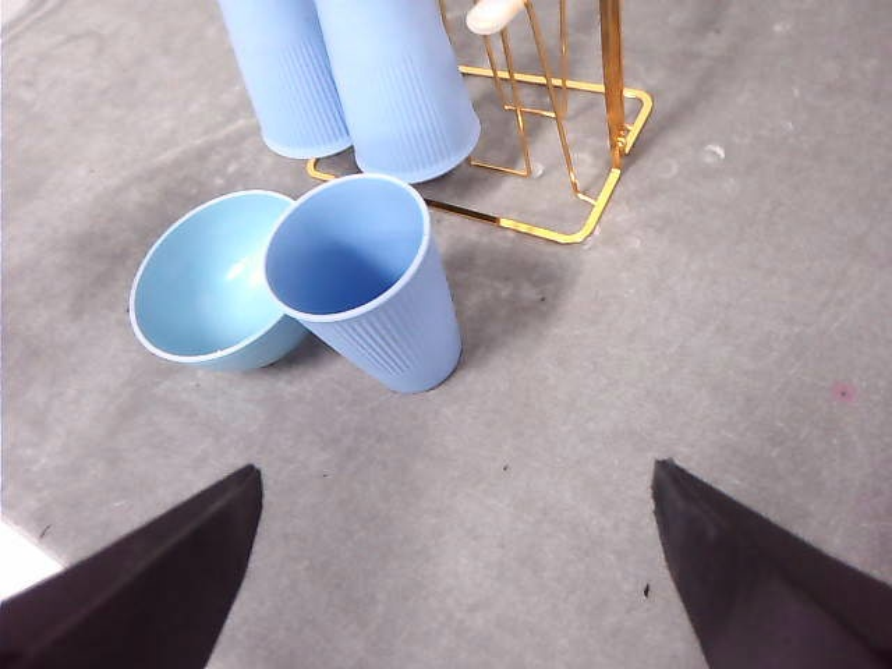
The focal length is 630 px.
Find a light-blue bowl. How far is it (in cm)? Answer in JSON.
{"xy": [202, 305], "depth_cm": 40.9}
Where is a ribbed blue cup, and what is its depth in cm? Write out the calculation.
Pixel: (354, 268)
Edge pixels: (330, 183), (383, 382)
Apparent size = sqrt((383 - 330)^2 + (382 - 183)^2) = 206 px
Actual size: about 10.6 cm
Depth = focal length * actual size / apparent size = 630 * 10.6 / 206 = 32.4 cm
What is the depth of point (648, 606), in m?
0.277
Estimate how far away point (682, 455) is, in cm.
30.5
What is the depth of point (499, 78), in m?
0.474
